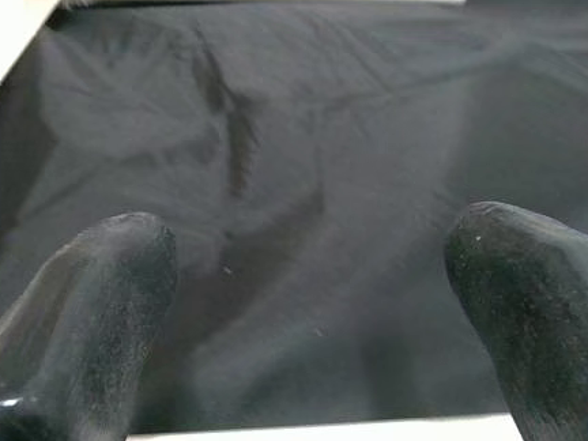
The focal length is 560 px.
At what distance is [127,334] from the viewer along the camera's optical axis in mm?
77

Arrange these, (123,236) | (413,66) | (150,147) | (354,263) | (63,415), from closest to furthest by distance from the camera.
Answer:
(63,415) → (123,236) → (354,263) → (150,147) → (413,66)

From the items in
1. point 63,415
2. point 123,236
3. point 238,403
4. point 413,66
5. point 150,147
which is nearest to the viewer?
point 63,415

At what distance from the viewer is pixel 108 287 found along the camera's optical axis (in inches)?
2.84

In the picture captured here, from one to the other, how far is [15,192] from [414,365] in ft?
0.570

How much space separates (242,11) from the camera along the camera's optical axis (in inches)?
17.95

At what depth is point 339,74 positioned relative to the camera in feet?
1.193

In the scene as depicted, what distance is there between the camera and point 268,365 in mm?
160

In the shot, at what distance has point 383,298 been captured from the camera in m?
0.187

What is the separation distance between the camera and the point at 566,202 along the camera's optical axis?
0.241 metres

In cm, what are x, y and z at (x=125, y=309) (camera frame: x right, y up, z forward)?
(-2.4, -1.3, 7.7)

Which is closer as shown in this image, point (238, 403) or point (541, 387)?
point (541, 387)

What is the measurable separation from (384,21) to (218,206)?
0.297 m

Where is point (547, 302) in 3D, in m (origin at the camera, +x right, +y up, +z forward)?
(0.033, -0.011, 0.073)

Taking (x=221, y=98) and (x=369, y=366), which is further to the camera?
(x=221, y=98)

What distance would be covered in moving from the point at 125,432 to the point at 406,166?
0.208 meters

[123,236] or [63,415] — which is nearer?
[63,415]

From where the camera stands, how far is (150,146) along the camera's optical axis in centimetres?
27.0

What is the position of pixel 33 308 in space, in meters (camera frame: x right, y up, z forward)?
(-0.032, -0.011, 0.066)

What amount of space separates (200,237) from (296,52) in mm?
224

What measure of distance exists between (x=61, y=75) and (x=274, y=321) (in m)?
0.247

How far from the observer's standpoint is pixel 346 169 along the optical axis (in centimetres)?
26.1
